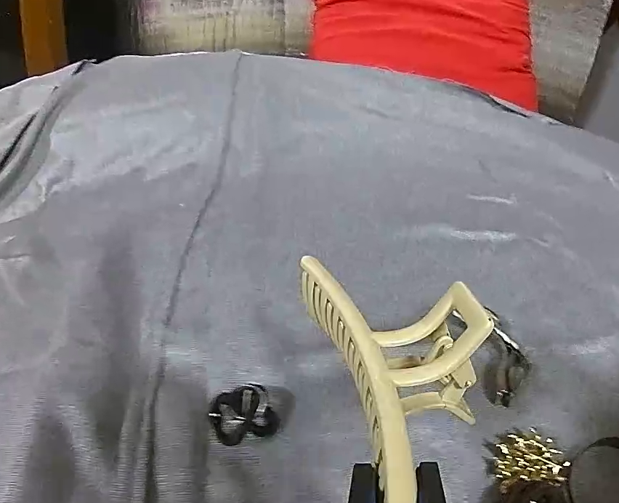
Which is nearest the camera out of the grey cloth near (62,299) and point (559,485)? Point (559,485).
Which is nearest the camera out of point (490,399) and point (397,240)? Point (490,399).
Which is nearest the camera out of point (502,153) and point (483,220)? Point (483,220).
